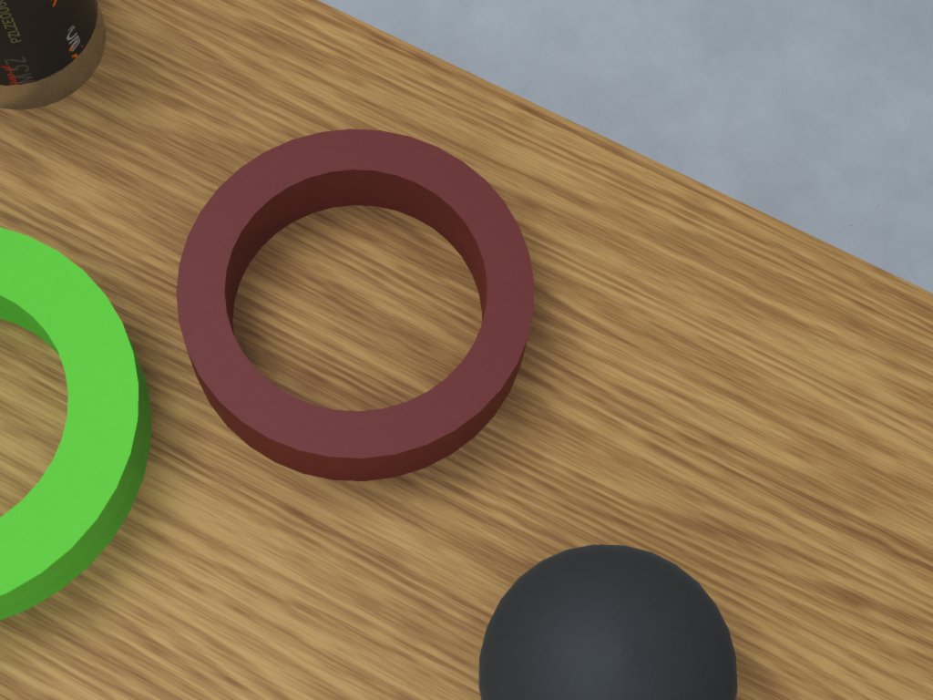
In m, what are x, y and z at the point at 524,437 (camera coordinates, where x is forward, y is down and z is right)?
(0.432, 0.026, 0.017)

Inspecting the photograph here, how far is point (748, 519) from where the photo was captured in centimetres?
42.7

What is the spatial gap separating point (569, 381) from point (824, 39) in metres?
0.500

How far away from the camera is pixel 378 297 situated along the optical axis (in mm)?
445

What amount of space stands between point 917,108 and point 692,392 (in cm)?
47.9

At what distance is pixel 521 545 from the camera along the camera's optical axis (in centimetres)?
42.0

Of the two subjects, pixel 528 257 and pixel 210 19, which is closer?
pixel 528 257

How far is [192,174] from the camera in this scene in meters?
0.456

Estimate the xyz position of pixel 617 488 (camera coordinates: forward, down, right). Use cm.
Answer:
(42.8, 4.1, 4.5)

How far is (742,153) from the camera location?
0.832 m

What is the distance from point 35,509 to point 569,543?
0.492ft

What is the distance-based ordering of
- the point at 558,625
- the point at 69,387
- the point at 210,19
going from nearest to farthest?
the point at 558,625 → the point at 69,387 → the point at 210,19

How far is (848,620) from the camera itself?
1.370 ft

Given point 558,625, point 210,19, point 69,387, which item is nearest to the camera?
point 558,625

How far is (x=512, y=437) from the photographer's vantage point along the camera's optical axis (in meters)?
0.432

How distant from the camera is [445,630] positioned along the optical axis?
0.410m

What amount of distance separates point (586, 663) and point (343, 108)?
20.8 cm

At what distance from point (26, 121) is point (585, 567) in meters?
0.233

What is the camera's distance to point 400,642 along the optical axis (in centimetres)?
40.9

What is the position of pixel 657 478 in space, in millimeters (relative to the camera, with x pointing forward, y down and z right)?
(429, 38, 57)

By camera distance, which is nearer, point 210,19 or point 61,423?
point 61,423

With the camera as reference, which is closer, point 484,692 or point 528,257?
point 484,692

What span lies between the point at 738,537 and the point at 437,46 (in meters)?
0.491
